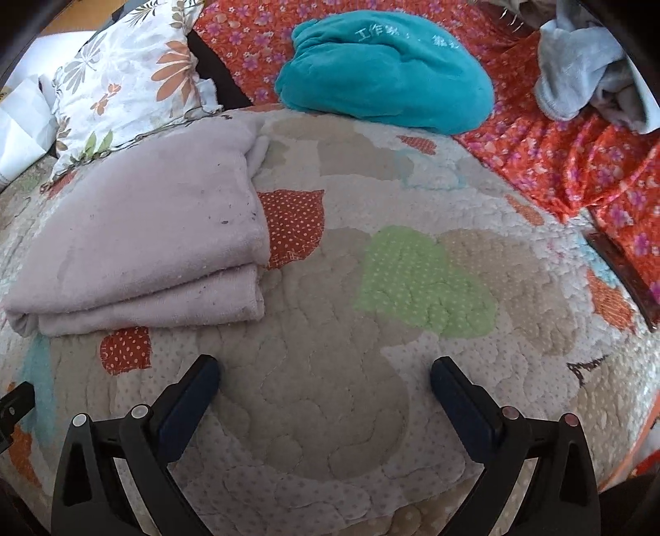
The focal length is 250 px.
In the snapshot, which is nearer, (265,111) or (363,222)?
(363,222)

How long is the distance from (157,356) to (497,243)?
9.82 inches

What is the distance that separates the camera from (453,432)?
87mm

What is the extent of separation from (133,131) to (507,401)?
61.9 centimetres

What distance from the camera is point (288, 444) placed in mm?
85

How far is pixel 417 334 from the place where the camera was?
4.71 inches

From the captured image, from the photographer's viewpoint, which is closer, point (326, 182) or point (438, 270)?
point (438, 270)

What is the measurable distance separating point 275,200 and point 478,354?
17.8 cm

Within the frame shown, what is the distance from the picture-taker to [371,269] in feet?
0.48

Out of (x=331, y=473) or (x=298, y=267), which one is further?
(x=298, y=267)

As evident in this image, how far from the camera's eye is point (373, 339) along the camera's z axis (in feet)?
0.38

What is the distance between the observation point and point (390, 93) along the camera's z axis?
0.28 metres

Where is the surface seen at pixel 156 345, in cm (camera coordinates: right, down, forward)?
(-8.7, 3.2, 10.7)

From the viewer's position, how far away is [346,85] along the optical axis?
0.28 metres

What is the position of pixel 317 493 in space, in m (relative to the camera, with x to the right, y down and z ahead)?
(-0.003, 0.080, 0.073)

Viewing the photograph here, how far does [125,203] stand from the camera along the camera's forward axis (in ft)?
0.41

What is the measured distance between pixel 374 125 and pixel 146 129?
41.7 centimetres

